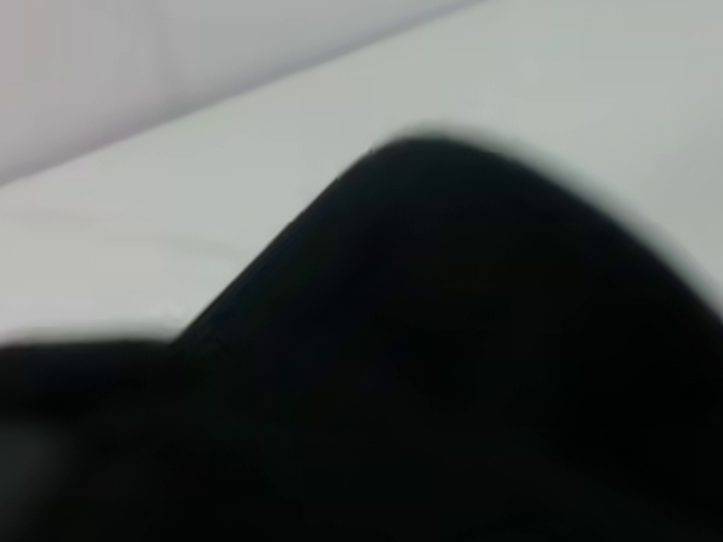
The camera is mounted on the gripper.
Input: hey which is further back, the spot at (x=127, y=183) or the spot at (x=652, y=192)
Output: The spot at (x=127, y=183).
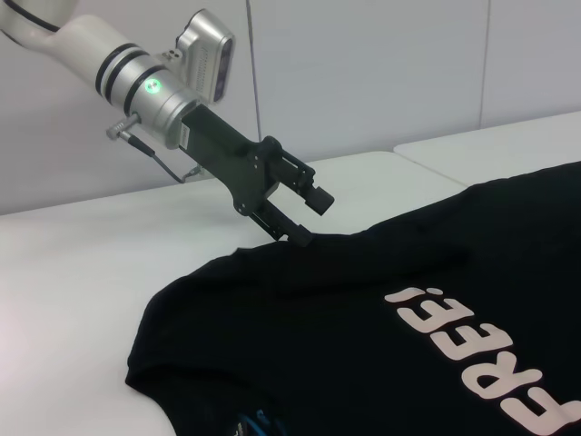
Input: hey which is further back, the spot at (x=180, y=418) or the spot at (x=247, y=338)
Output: The spot at (x=247, y=338).
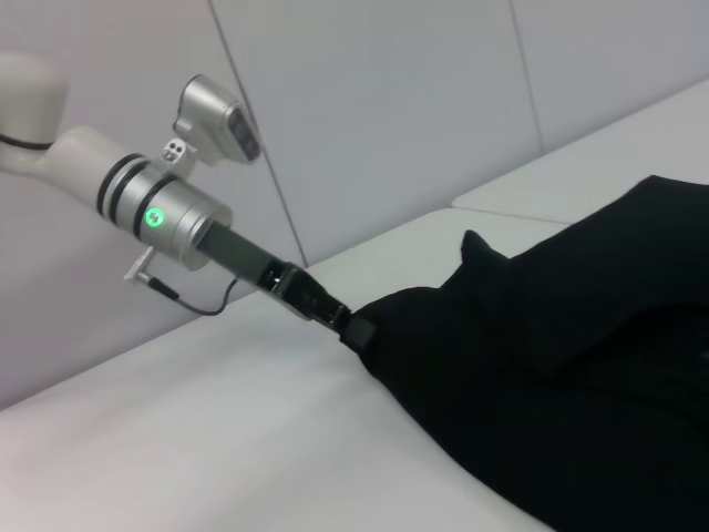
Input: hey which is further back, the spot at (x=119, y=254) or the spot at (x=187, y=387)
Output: The spot at (x=119, y=254).
